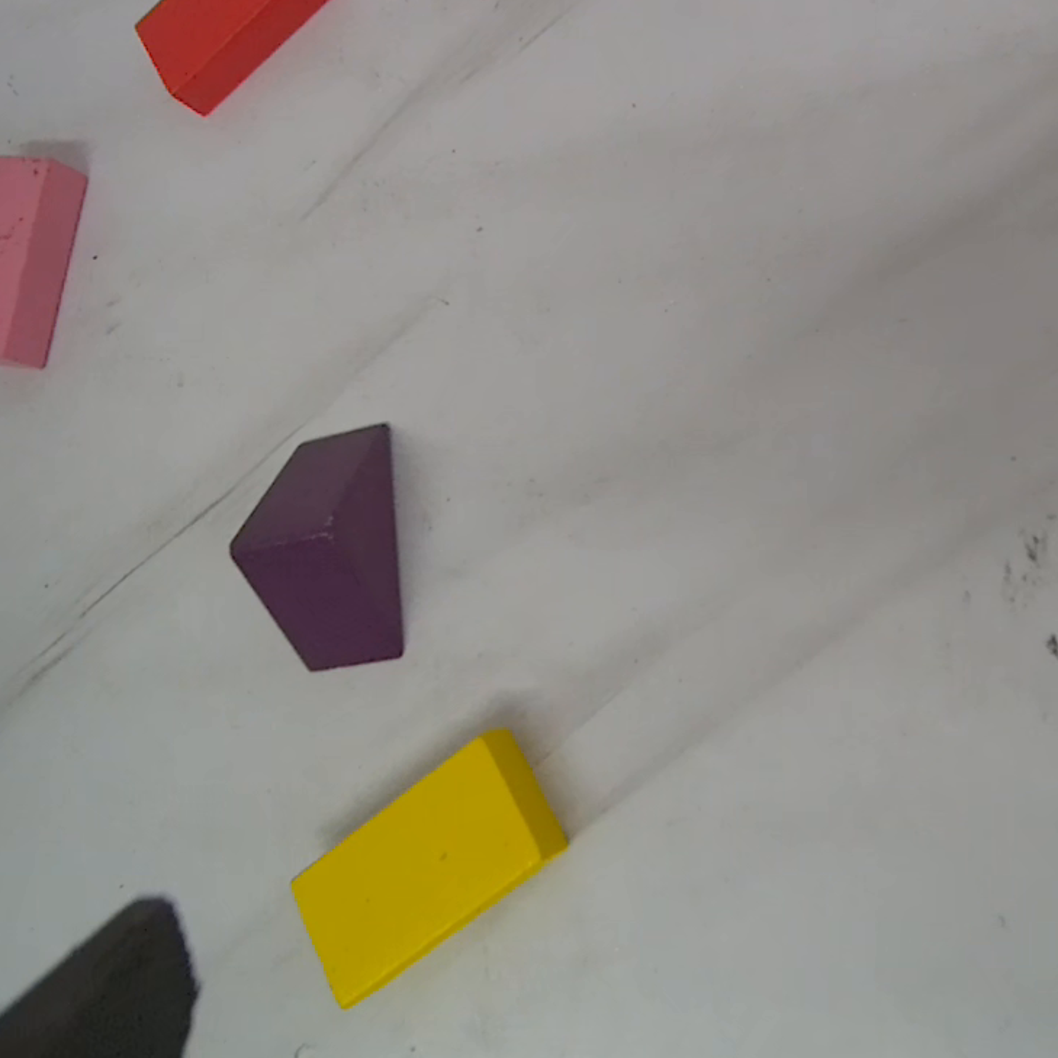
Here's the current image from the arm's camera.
width (the purple block located at (x=317, y=544)) - 0.038 metres.
width of the yellow block located at (x=443, y=854) - 0.031 metres.
farther from lens, the pink block located at (x=26, y=195) or the purple block located at (x=317, y=544) - The pink block.
longest extent of the yellow block located at (x=443, y=854) - 0.064 metres.
